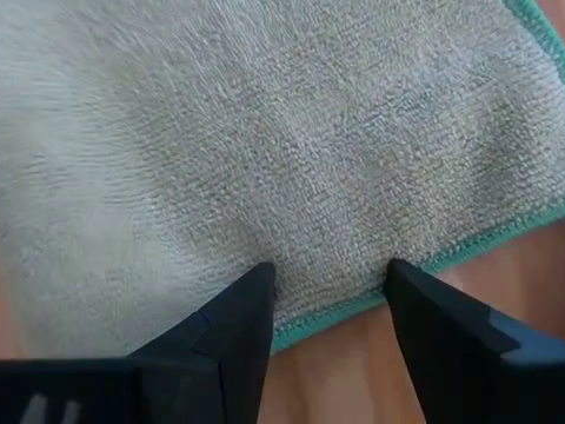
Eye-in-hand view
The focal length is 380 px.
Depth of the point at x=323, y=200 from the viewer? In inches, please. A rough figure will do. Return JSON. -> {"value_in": 4}
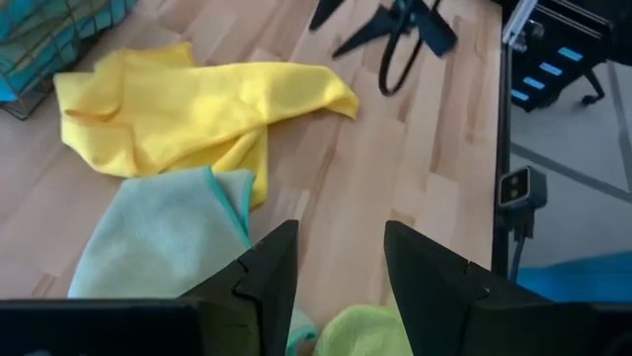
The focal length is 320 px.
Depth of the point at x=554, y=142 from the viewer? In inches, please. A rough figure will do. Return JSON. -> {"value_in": 68}
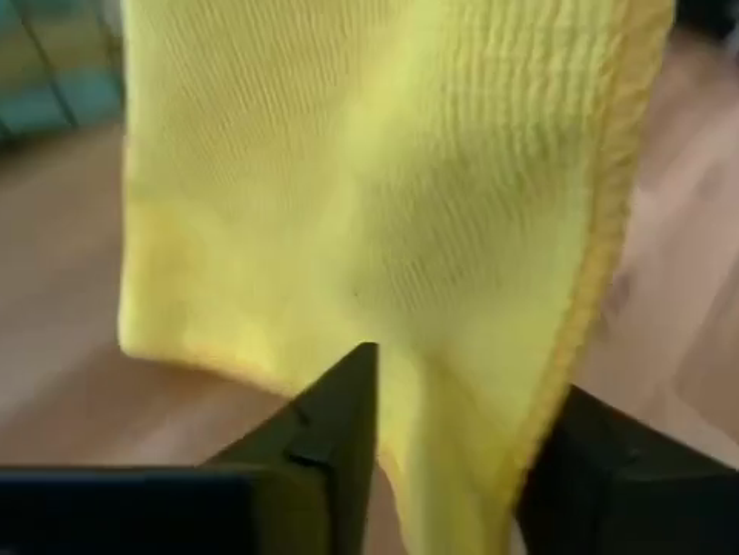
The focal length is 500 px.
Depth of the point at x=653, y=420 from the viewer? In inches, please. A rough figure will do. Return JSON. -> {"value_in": 8}
